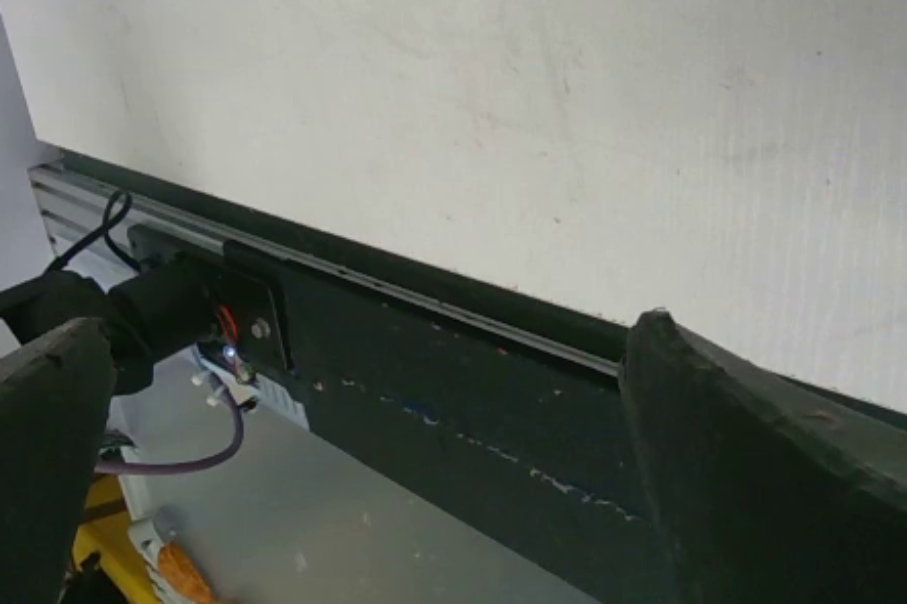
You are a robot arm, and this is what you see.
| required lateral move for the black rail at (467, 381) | right |
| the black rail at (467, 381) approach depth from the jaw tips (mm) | 150 |
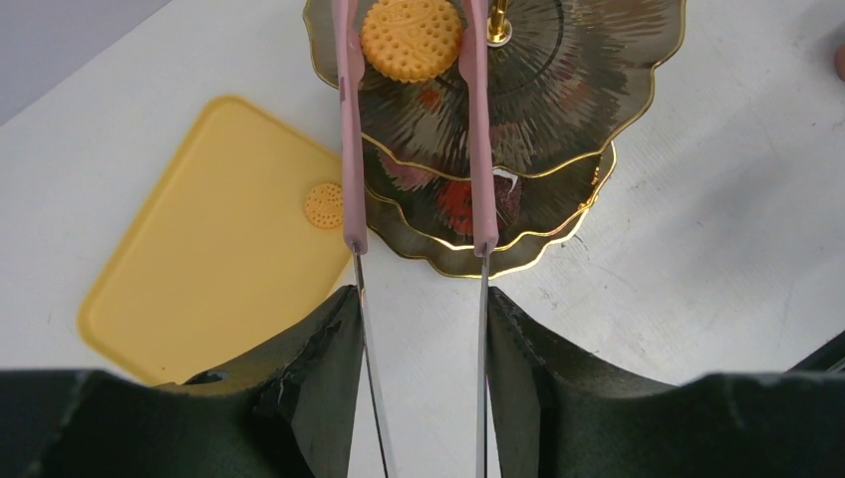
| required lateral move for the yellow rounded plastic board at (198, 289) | left |
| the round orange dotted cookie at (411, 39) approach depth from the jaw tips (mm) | 123 |
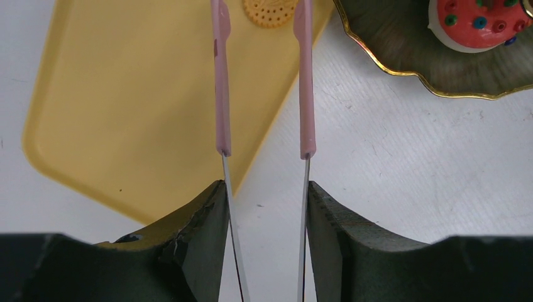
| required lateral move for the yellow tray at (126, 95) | left |
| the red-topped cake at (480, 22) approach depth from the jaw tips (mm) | 117 |
